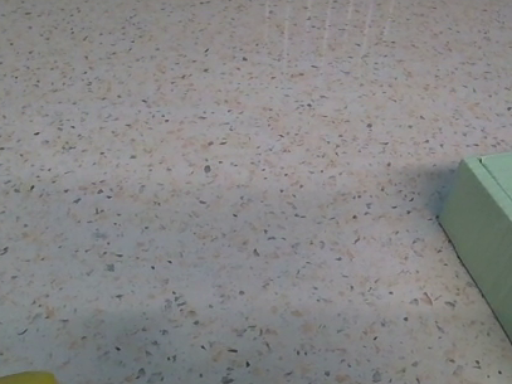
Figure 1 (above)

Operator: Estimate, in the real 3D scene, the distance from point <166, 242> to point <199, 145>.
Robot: 65mm
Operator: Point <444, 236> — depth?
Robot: 217mm
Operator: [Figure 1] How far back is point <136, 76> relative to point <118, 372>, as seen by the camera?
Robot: 133mm
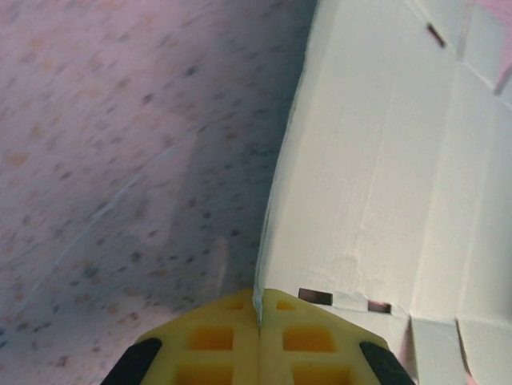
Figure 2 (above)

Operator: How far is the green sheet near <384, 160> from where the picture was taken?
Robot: 152mm
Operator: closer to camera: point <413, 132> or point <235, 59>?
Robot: point <235, 59>
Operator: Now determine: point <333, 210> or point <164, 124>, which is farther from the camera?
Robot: point <333, 210>
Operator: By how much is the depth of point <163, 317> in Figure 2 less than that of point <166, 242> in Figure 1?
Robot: 107mm
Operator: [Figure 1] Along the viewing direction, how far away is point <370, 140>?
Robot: 266mm
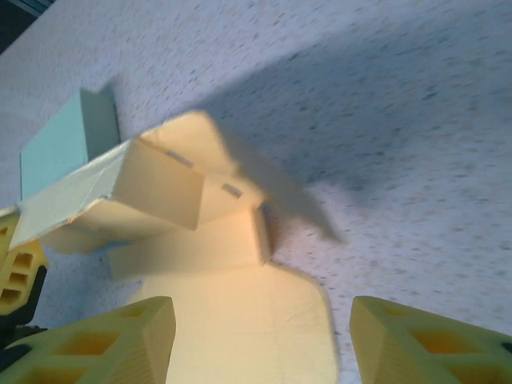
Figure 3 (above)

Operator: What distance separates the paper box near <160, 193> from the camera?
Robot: 152mm
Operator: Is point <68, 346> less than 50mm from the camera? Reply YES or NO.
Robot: NO
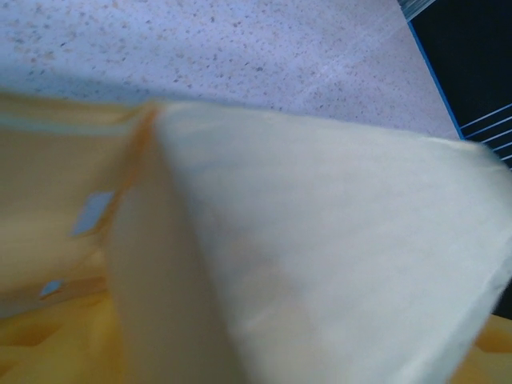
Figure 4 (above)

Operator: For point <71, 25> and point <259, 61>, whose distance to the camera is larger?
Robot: point <259, 61>
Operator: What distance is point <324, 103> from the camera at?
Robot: 270mm
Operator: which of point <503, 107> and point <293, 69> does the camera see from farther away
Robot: point <503, 107>
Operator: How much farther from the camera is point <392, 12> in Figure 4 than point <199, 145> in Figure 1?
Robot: 242mm
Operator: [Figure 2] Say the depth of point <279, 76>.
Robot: 129mm
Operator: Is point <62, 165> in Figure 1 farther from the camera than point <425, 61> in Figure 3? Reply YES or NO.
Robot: YES
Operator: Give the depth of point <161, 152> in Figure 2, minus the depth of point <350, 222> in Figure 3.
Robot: -90mm
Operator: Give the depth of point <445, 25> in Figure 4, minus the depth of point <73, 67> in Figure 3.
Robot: 100mm
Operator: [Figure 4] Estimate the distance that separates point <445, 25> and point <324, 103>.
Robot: 438mm
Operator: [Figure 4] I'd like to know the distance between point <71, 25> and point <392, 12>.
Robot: 514mm
